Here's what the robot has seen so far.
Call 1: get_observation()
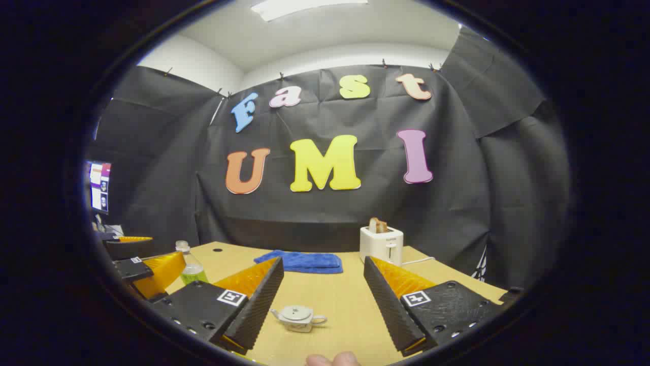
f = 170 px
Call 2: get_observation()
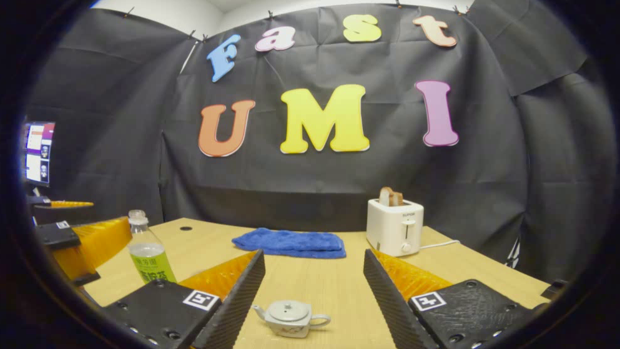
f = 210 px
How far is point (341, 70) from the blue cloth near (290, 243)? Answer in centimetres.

Roughly 82.1 centimeters

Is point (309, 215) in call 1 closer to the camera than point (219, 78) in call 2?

Yep

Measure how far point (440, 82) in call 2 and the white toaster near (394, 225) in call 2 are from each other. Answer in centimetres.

Roughly 68.0 centimeters

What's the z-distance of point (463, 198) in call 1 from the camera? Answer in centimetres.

Roughly 63.1 centimeters

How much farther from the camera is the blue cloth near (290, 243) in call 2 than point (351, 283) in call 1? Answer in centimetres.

16.7 centimeters

